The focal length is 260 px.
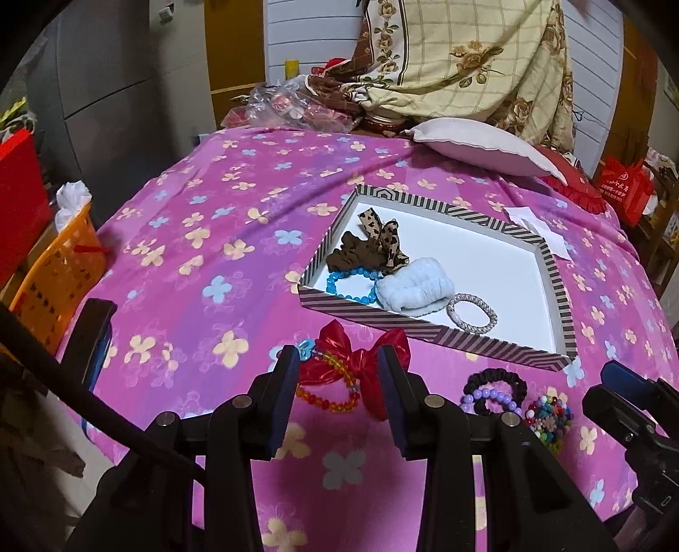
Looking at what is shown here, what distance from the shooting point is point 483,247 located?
35.6cm

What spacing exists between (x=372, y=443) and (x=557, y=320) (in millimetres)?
280

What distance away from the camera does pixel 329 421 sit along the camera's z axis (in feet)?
0.672

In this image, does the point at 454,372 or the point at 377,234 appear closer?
the point at 454,372

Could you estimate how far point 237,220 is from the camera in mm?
364

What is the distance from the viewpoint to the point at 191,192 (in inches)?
18.18

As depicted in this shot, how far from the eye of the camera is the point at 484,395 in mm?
202

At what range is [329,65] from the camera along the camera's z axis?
0.812 meters

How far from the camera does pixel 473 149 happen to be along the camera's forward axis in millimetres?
465

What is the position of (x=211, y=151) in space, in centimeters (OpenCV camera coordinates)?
(-34.4, -35.6, 57.0)

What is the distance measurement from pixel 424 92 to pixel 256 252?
0.895 metres

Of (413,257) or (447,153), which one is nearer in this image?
(413,257)

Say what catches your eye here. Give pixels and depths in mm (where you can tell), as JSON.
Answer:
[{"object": "white fluffy scrunchie", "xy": [414, 289], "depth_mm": 260}, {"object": "striped tray", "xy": [425, 333], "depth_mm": 244}, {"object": "red bow", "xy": [361, 361], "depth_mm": 223}, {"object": "silver bracelet", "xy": [471, 316]}, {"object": "white pillow", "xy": [480, 145], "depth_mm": 452}, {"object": "orange basket", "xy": [60, 276]}]

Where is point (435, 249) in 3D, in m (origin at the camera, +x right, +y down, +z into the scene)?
(0.135, -0.050, 0.348)

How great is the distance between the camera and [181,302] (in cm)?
27.8

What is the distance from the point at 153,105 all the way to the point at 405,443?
1.512m

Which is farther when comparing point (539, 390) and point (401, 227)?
point (401, 227)

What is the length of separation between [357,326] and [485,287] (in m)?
0.180
